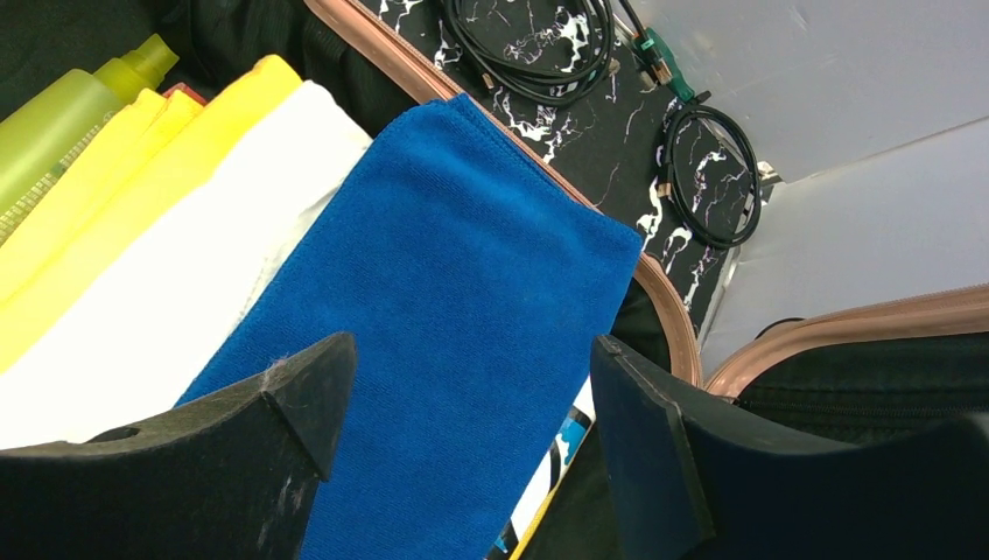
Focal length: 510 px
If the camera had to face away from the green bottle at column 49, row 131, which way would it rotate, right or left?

right

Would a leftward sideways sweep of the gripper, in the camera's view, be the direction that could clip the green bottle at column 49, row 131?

yes

